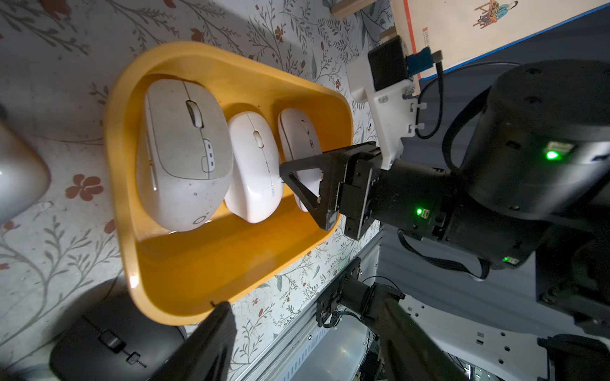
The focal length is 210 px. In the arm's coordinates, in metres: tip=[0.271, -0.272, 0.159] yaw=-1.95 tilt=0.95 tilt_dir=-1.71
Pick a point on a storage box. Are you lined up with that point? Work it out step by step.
Storage box: at (197, 263)
Spot straight below the gripper: (166, 227)
Gap right in the image: about 0.010 m
Gap up in the image: about -0.028 m
Image right, in the arm's axes = (cos(yaw), sin(yaw)) = (cos(-1.95), sin(-1.95)) = (-0.370, -0.929)
Image up, in the arm's axes = (-sin(yaw), cos(yaw)) = (0.929, -0.370)
Move = gap right * image right + gap up * image up = 0.010 * (-0.370, -0.929) + (-0.028) * (0.929, -0.370) = (-0.030, 0.001) m
Goal = tip + move = (0.271, -0.272) + (-0.030, 0.001) = (0.241, -0.271) m
Length of the move = sqrt((-0.030)^2 + 0.001^2) = 0.030 m
Lined up (within 0.02 m)? 0.030 >= 0.02, so no
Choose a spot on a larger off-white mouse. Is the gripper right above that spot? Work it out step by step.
Larger off-white mouse: at (184, 155)
Spot straight below the gripper: (166, 227)
Gap right in the image: about 0.002 m
Gap up in the image: about 0.058 m
Image right, in the arm's axes = (cos(yaw), sin(yaw)) = (cos(-1.95), sin(-1.95)) = (-0.370, -0.929)
Image up, in the arm's axes = (-sin(yaw), cos(yaw)) = (0.929, -0.370)
Move = gap right * image right + gap up * image up = 0.002 * (-0.370, -0.929) + 0.058 * (0.929, -0.370) = (0.053, -0.023) m
Goal = tip + move = (0.271, -0.272) + (0.053, -0.023) = (0.324, -0.295) m
Length of the move = sqrt(0.053^2 + (-0.023)^2) = 0.058 m
Lined up (within 0.02 m)? 0.058 >= 0.02, so no
